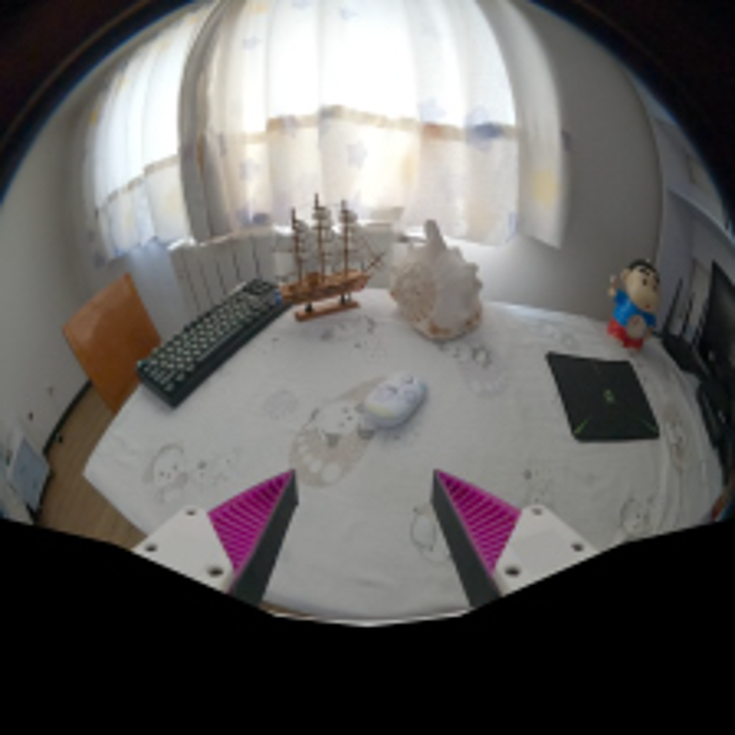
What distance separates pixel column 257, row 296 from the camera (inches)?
22.2 in
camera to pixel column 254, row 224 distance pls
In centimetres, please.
80.0 cm
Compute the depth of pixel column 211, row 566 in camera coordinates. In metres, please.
0.061 m
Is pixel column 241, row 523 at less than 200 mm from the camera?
yes
